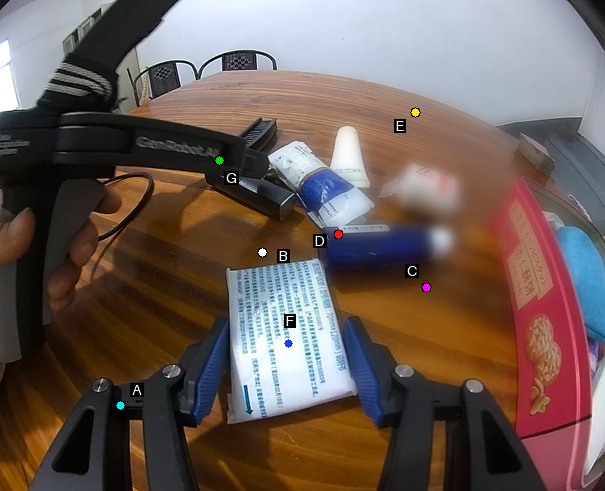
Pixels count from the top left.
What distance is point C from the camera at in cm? I'd say 14.7 cm.
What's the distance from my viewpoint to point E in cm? 41.1 cm.
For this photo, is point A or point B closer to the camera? Point A is nearer.
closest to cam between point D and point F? Point F sits closer.
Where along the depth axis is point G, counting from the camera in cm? 10.3 cm, roughly.
